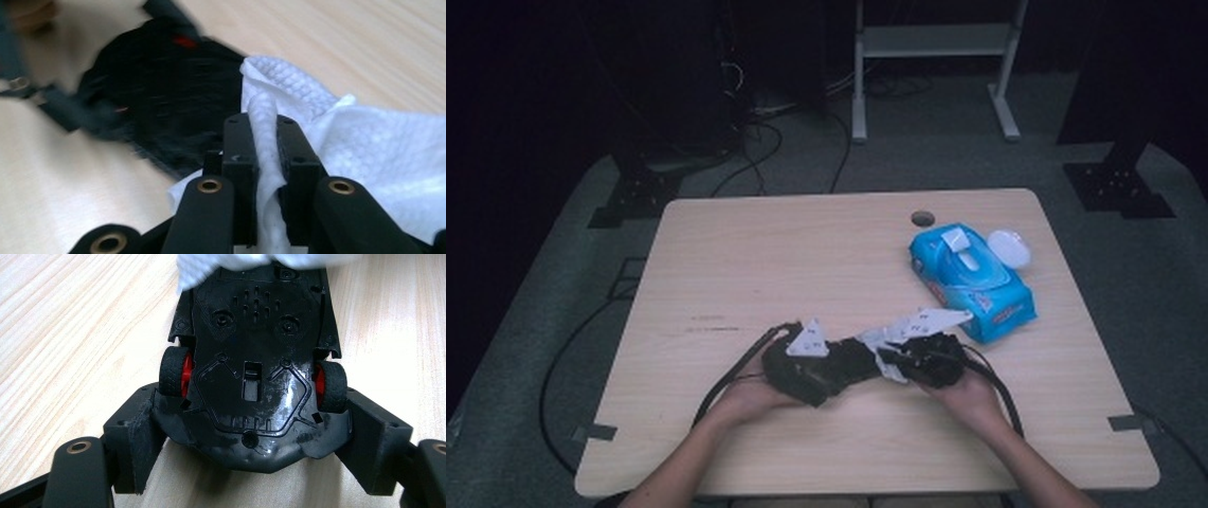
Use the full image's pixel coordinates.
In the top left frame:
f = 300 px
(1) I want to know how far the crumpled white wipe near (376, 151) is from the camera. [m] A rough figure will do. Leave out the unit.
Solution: 0.13
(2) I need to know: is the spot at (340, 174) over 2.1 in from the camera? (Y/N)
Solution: Y
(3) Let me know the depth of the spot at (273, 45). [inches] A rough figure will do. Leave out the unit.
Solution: 8
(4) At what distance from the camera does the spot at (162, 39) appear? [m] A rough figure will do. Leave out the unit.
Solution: 0.16
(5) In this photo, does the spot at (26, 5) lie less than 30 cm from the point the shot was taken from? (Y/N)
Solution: Y
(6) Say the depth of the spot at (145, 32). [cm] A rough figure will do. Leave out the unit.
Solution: 16
